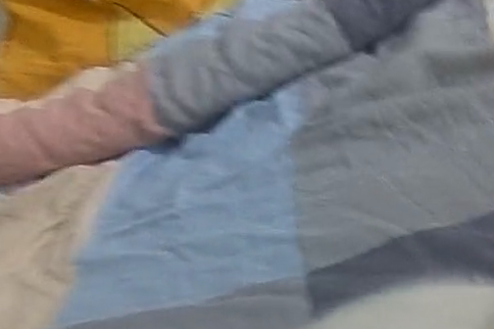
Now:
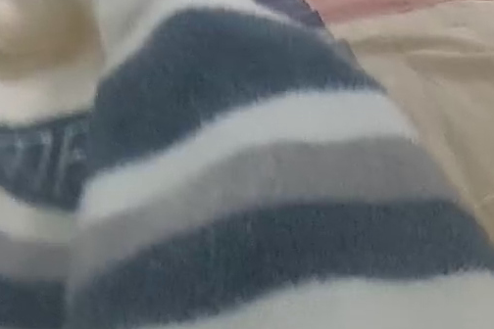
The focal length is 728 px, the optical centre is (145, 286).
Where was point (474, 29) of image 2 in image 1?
out of view
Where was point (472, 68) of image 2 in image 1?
out of view
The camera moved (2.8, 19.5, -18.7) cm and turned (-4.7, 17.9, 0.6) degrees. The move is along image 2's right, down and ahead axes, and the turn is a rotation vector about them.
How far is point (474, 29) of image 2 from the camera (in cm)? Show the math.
Same point in image 1: out of view, so can't triangulate
Depth ≈ 37.3 cm
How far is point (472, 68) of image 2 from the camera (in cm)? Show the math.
Same point in image 1: out of view, so can't triangulate
Depth ≈ 33.1 cm
